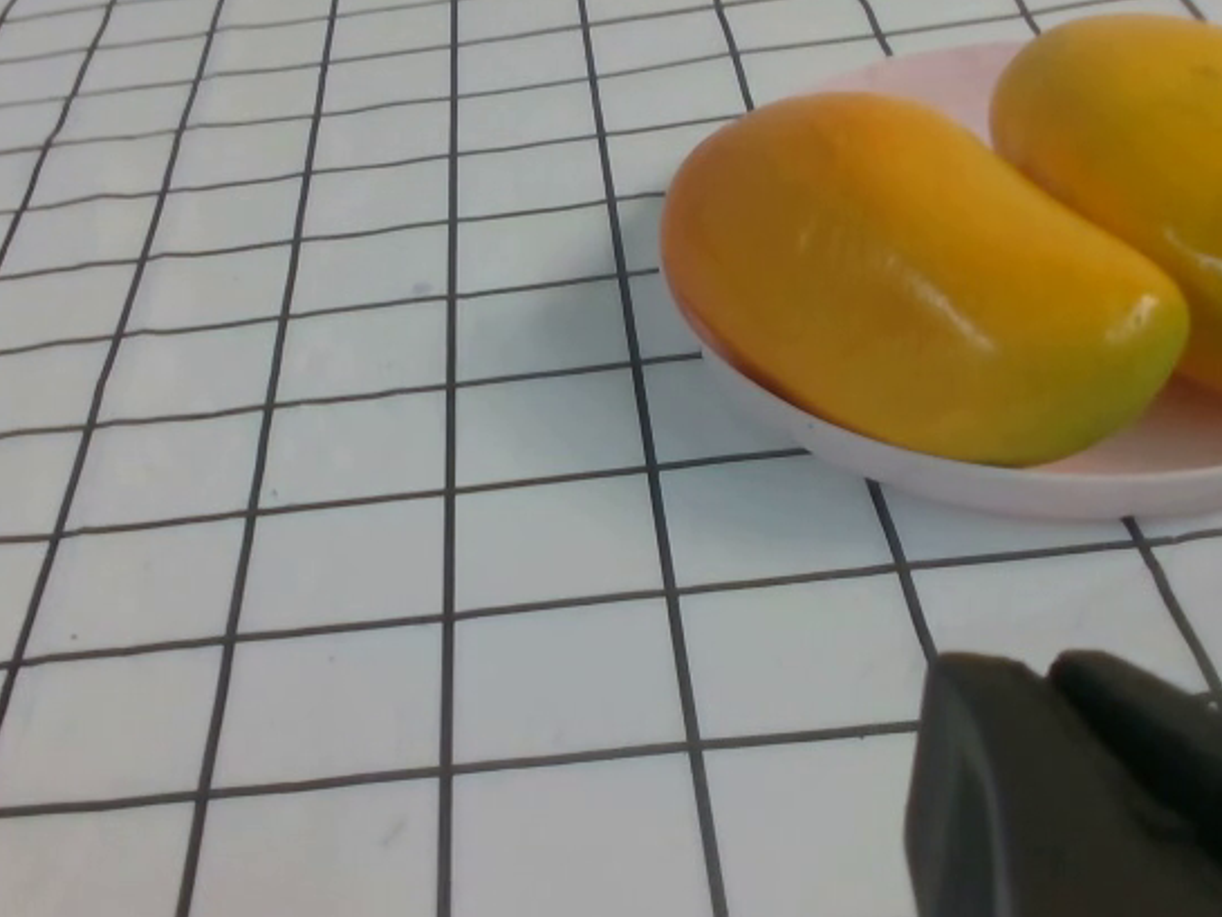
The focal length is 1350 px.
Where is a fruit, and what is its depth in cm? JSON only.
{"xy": [855, 249], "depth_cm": 28.3}
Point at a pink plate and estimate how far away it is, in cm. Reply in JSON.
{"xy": [1164, 467], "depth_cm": 29.5}
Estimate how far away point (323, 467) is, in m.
0.346
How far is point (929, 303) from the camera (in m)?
0.273
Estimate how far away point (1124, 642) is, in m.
0.269
